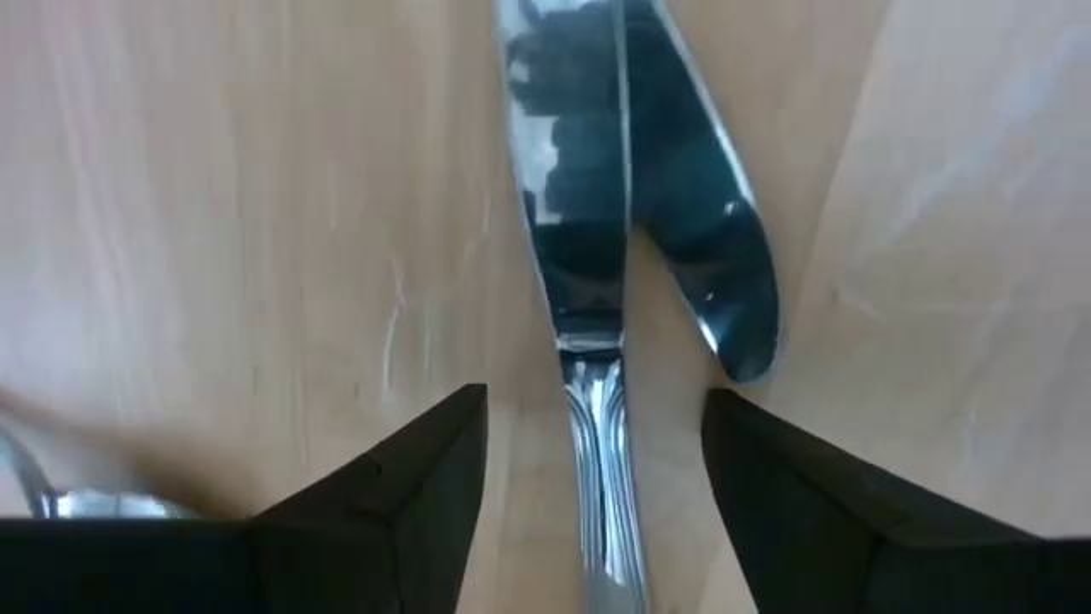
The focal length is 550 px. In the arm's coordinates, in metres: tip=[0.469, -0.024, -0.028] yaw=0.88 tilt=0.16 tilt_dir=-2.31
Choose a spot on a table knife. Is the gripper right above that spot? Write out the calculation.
Table knife: pixel (587, 324)
Where the gripper would land: (602, 404)
Error right in the image ≈ -0.002 m
Error up in the image ≈ 0.027 m
Image right, in the arm's axes = (cos(yaw), sin(yaw)) = (cos(0.88), sin(0.88)) = (0.637, 0.771)
Image up, in the arm's axes = (-sin(yaw), cos(yaw)) = (-0.771, 0.637)
Move = error right × image right + error up × image up = -0.002 × (0.637, 0.771) + 0.027 × (-0.771, 0.637) = (-0.022, 0.016) m
New position = tip + move = (0.469, -0.024) + (-0.022, 0.016) = (0.447, -0.008) m
Distance to move = √((-0.022)² + 0.016²) = 0.027 m
Lined up (within 0.02 m)? 0.027 ≥ 0.02, so no
